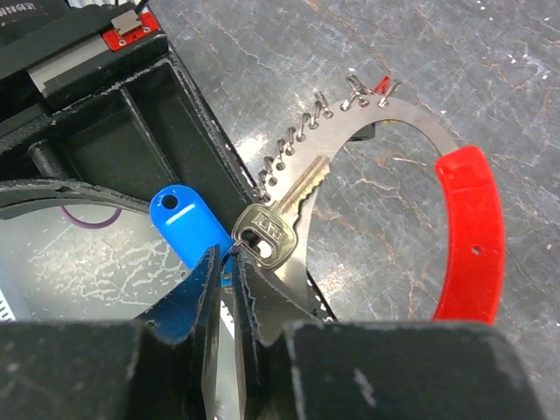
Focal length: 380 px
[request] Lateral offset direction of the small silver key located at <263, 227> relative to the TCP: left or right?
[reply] Right.
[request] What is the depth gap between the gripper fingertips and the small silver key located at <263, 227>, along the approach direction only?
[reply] Approx. 1cm.
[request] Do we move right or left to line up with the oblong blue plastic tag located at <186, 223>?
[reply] Left.
